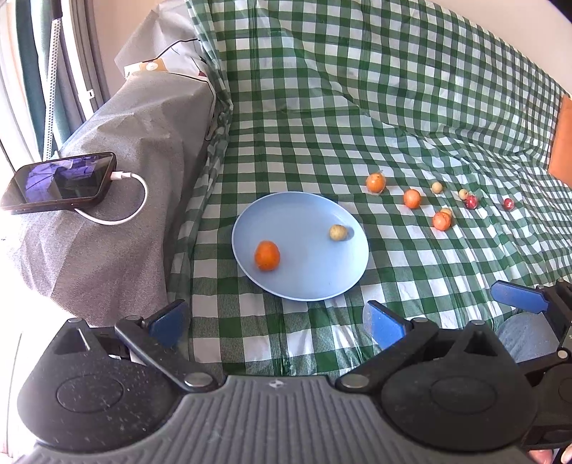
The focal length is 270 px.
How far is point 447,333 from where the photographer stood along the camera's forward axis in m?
0.08

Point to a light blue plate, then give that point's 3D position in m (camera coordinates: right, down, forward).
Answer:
(307, 281), at (0.038, 0.058, 0.348)

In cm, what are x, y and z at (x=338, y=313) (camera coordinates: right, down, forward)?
(7.7, 9.7, 32.4)

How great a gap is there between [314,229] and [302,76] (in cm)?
42.6

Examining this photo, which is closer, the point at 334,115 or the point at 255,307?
the point at 255,307

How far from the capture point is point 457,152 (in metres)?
0.60

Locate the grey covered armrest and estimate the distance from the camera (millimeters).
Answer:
(118, 213), 227 millimeters

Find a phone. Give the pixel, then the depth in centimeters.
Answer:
(60,182), 20.5 centimeters

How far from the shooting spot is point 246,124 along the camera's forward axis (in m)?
0.60

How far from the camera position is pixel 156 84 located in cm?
38.7

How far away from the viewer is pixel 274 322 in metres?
0.31

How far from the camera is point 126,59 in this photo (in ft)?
1.59

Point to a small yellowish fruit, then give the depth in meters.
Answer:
[338,232], 0.384 meters

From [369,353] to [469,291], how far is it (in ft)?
0.72

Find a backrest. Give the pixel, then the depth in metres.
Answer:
(357, 71), 0.569 metres

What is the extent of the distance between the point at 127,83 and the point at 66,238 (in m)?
0.36

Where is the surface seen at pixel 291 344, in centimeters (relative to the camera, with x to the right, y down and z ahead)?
(1.6, 12.6, 29.6)

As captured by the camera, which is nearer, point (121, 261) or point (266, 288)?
point (121, 261)

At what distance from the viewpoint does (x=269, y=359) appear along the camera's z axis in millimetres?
283

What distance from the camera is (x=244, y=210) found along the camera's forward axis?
389 mm

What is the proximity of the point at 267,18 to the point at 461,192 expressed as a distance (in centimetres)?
61.8

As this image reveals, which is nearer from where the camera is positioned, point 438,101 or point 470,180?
point 470,180
